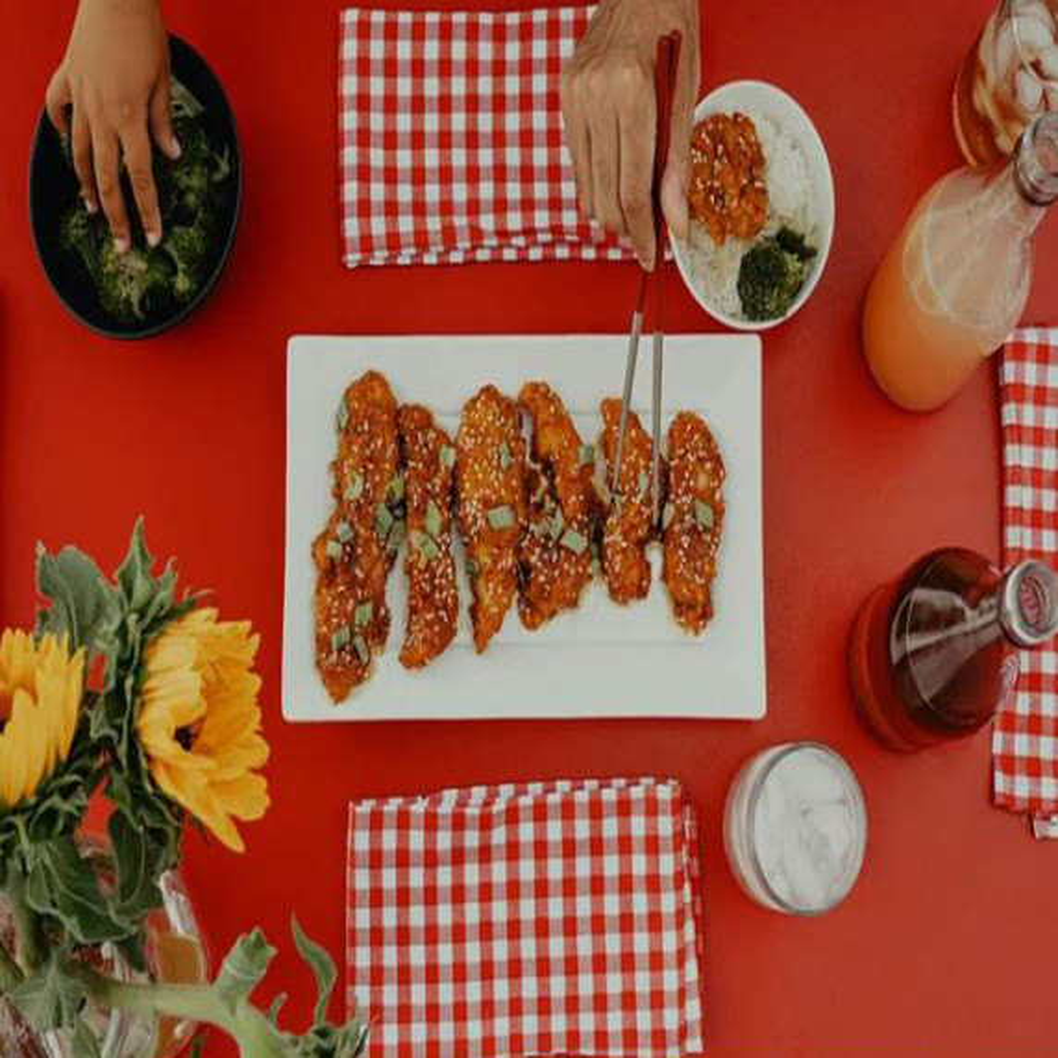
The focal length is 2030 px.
The picture puts the white rectangular platter at x=587, y=635 at a depth of 1.23 metres.
By my estimate, the glass bottle at x=960, y=272 is 1.16 metres from the camera.
The picture puts the spot at x=836, y=359 at a depth of 1.26 metres.
Looking through the camera, the checkered cloth napkin at x=457, y=137 is about 1.26 metres away.
Along the camera's viewing axis, the black bowl at x=67, y=193 is 1.22 metres out.
Measured in 3D, the distance from the white rectangular platter at x=587, y=635 to the black bowl at x=67, y=193 is 0.41 metres.
The segment joining the spot at x=836, y=359 and the glass bottle at x=960, y=272 has a length of 0.12 metres.
